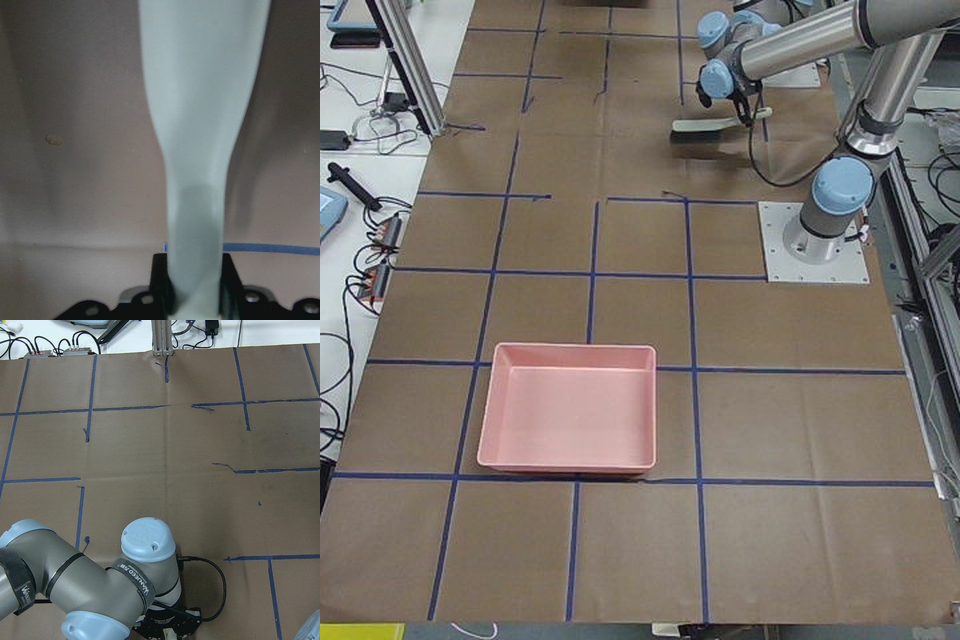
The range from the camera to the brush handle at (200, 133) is 12.7 centimetres.
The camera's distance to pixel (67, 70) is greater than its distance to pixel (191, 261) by 2.7 centimetres.
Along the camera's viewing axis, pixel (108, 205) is 21.4 centimetres out.
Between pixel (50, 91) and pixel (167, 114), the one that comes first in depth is pixel (167, 114).
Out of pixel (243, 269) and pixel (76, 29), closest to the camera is pixel (76, 29).
